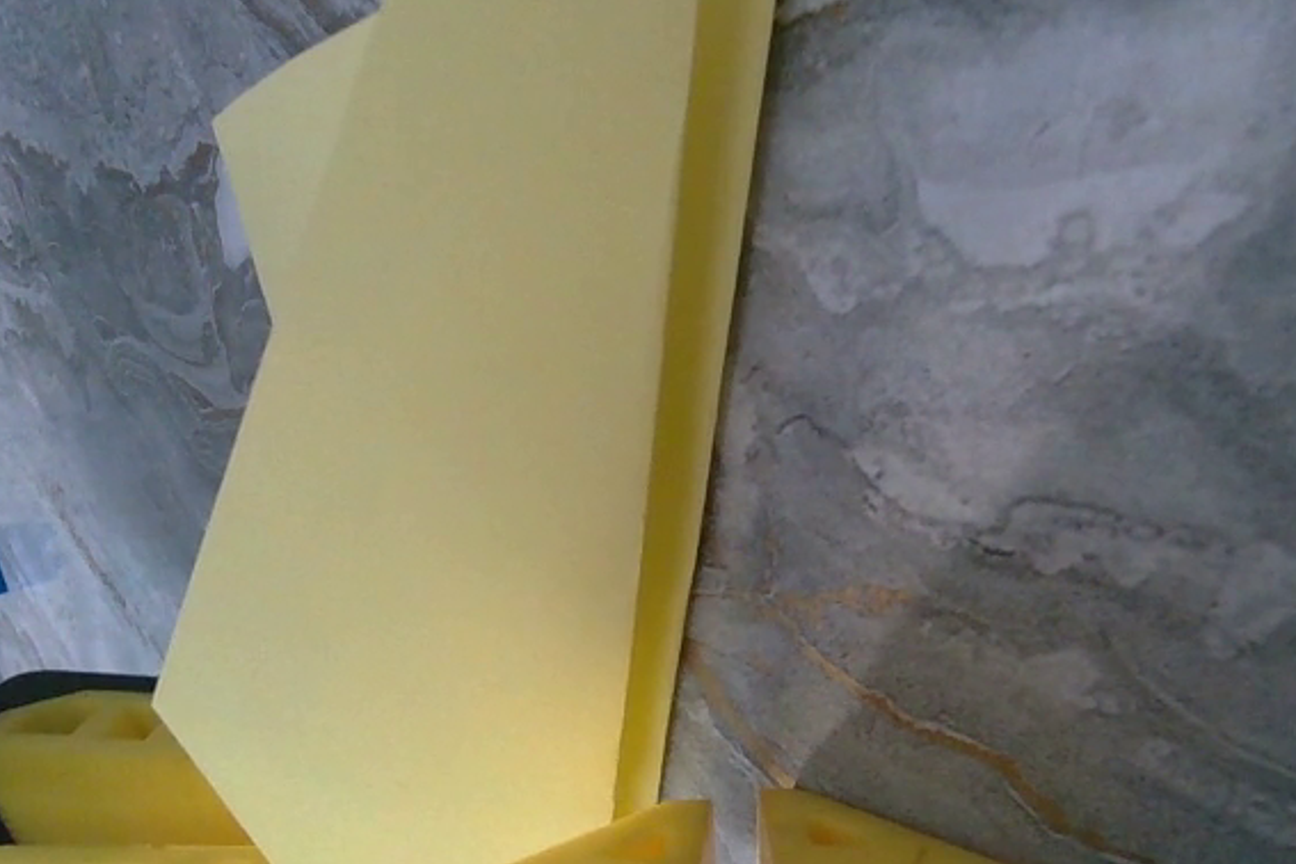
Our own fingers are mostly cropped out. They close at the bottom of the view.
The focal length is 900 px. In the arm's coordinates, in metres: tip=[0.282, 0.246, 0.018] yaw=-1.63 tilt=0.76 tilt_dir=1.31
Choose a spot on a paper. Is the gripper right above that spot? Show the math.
Paper: at (412, 634)
Spot straight below the gripper: (761, 820)
Error right in the picture ≈ -0.041 m
Error up in the picture ≈ 0.015 m
Picture right, in the arm's axes = (cos(yaw), sin(yaw)) = (cos(-1.63), sin(-1.63)) = (-0.059, -0.998)
Picture up, in the arm's axes = (-sin(yaw), cos(yaw)) = (0.998, -0.059)
Move = error right × picture right + error up × picture up = -0.041 × (-0.059, -0.998) + 0.015 × (0.998, -0.059) = (0.017, 0.040) m
Target = tip + move = (0.282, 0.246) + (0.017, 0.040) = (0.299, 0.286) m
Length of the move = √(0.017² + 0.040²) = 0.043 m
Lined up (within 0.02 m)? 0.043 ≥ 0.02, so no
